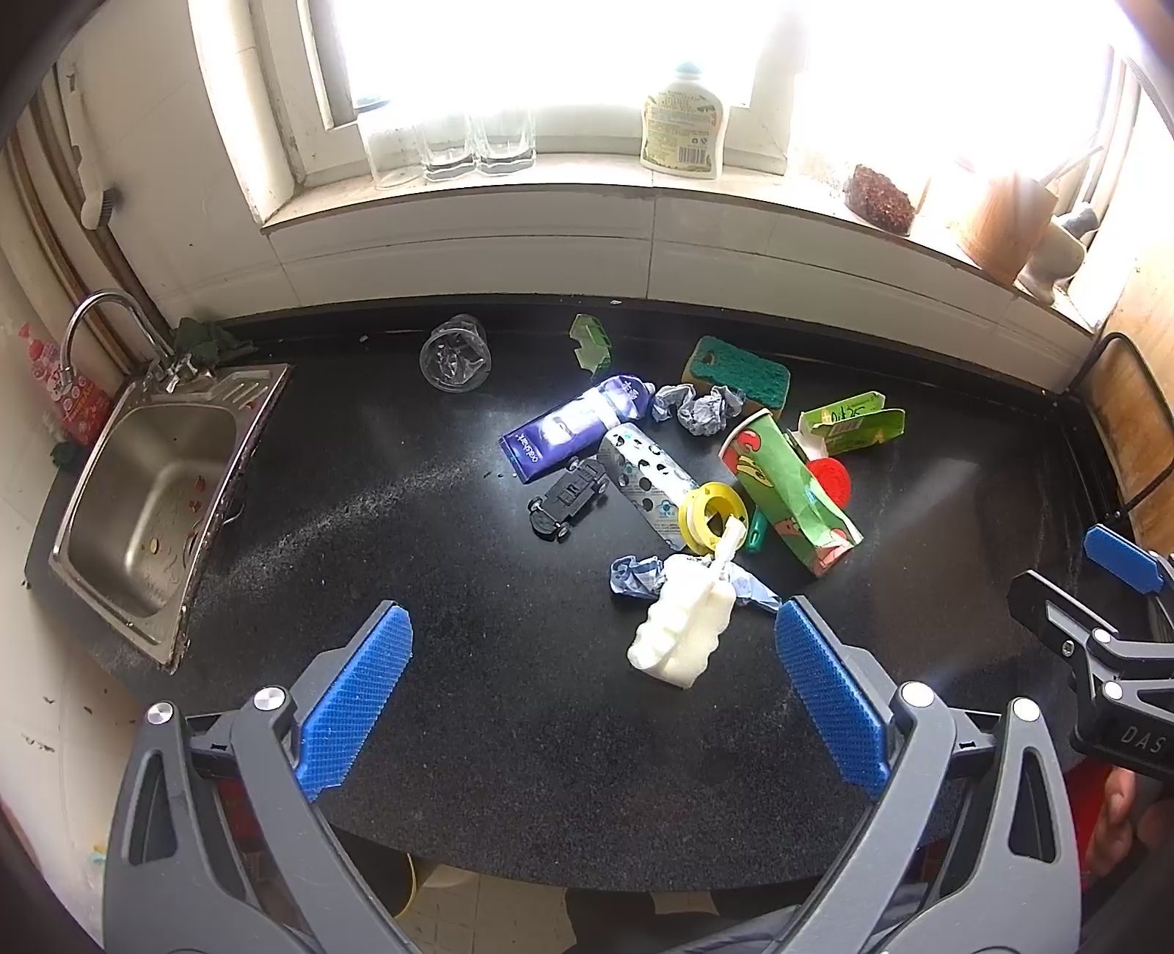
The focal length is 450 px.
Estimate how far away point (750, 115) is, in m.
0.313
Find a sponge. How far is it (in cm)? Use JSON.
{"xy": [715, 362], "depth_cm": 41.5}
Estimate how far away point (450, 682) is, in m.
0.296
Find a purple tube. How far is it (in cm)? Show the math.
Location: (544, 442)
Edges: (510, 461), (648, 383)
Apparent size = sqrt((648 - 510)^2 + (461 - 383)^2) = 159 px
Physical size ≈ 14.1 cm
Depth = focal length * physical size / apparent size = 450 * 14.1 / 159 = 39.9 cm
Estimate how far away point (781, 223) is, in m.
0.343
